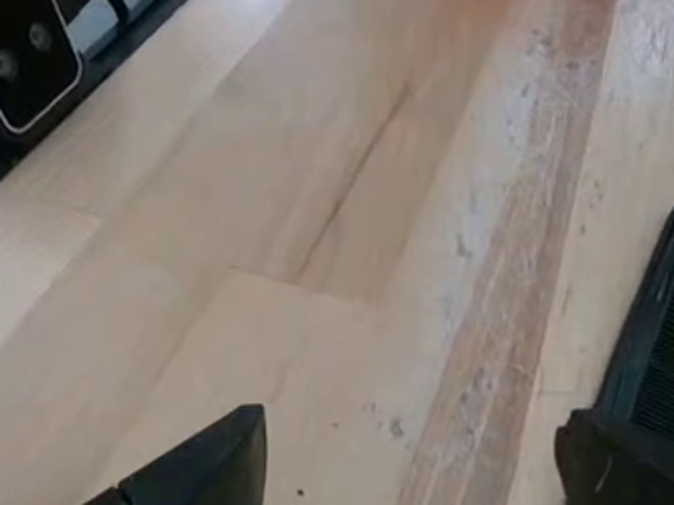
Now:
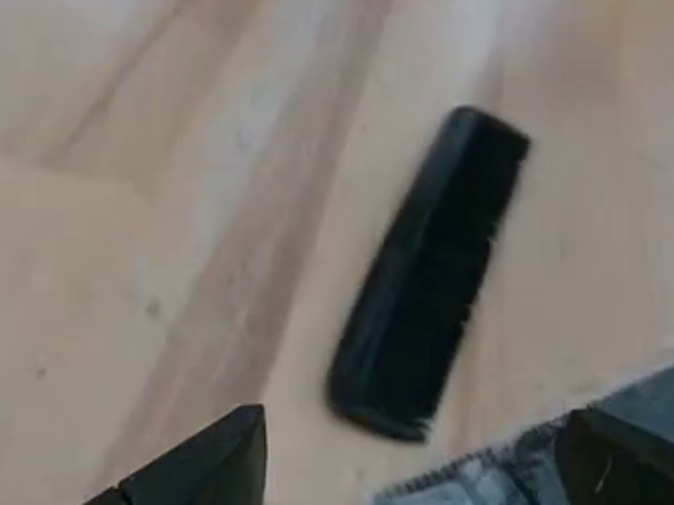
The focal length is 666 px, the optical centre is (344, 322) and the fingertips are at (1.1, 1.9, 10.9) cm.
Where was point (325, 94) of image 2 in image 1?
[540, 194]
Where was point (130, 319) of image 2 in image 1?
[375, 438]
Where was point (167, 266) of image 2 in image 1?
[403, 384]
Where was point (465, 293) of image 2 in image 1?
out of view
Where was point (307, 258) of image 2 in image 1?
[536, 374]
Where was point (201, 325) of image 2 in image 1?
[440, 445]
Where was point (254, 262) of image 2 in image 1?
[484, 379]
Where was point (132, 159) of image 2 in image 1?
[364, 270]
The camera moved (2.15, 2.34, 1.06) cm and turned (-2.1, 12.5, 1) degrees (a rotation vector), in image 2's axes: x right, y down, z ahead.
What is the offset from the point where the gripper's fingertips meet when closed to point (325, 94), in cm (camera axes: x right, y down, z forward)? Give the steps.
In image 1: (540, 194)
Lens distortion: small
Corrected for the turn = (540, 194) rotated by (2.1, -12.5, -1) degrees = (388, 172)
Parallax in y = 172 - 94 = 78 px
Pixels from centre = 172 - 322 = -150 px
Depth = (focal length * move down - pixels from centre * move ahead) / parallax = (666 * 2.34 - (-150) * 1.06) / 78 = (1558.44 - (-159)) / 78 = 1717.44 / 78 = 22.0 cm
Right of the camera = (x - centre x) * depth / focal length = (325 - 344) * 22.0 / 666 = -0.6 cm
Down from the camera = (y - centre y) * depth / focal length = (94 - 322) * 22.0 / 666 = -7.5 cm
Offset = (right, down, depth) - fingertips = (-0.6, -7.5, 22.0) - (1.1, 1.9, 10.9) = (-1.7, -9.4, 11.1) cm
Between the fingers? no
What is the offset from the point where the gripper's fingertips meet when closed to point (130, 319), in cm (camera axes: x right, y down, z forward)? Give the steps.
In image 1: (375, 438)
Lens distortion: small
Corrected for the turn = (375, 438) rotated by (2.1, -12.5, -1) degrees = (231, 415)
Parallax in x = 231 - 130 = 101 px
Pixels from centre = 231 - 344 = -113 px
Depth = (focal length * move right - pixels from centre * move ahead) / parallax = (666 * 2.15 - (-113) * 1.06) / 101 = (1431.9 - (-119.78)) / 101 = 1551.68 / 101 = 15.4 cm
Right of the camera = (x - centre x) * depth / focal length = (130 - 344) * 15.4 / 666 = -4.9 cm
Down from the camera = (y - centre y) * depth / focal length = (319 - 322) * 15.4 / 666 = -0.1 cm
Offset = (right, down, depth) - fingertips = (-4.9, -0.1, 15.4) - (1.1, 1.9, 10.9) = (-6.0, -2.0, 4.5) cm
Between the fingers? no
